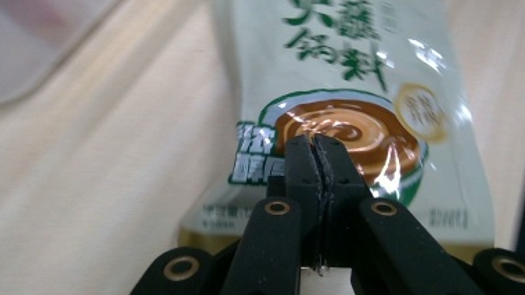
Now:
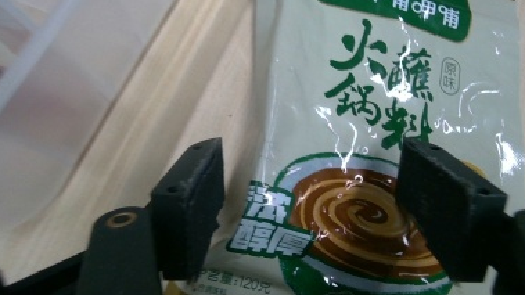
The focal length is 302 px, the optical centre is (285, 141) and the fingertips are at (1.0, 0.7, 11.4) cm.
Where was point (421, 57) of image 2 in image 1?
[363, 5]
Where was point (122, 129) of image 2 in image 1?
[102, 47]
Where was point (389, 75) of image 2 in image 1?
[338, 23]
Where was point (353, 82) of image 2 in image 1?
[307, 33]
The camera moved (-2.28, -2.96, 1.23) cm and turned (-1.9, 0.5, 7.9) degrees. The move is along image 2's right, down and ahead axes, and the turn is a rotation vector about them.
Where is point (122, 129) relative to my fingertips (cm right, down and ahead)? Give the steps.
Match in image 1: (102, 47)
Lens distortion: small
Without the rotation = (102, 47) rotated by (1.9, -0.5, -7.9) degrees = (85, 62)
Shift in y = 62 - 129 = -67 px
Pixels from centre = 62 - 141 = -79 px
Depth = (focal length * move down - pixels from centre * move ahead) / shift = (302 * (-2.96) - (-79) * 1.23) / (-67) = (-893.92 - (-97.17)) / (-67) = -796.75 / (-67) = 11.9 cm
Right of the camera = (x - centre x) * depth / focal length = (122 - 285) * 11.9 / 302 = -6.4 cm
Down from the camera = (y - centre y) * depth / focal length = (129 - 141) * 11.9 / 302 = -0.5 cm
From the fingertips = (right, down, depth) - fingertips = (-6.4, -0.5, 11.9) - (1.0, 0.7, 11.4) = (-7.4, -1.2, 0.5) cm
Between the fingers? no
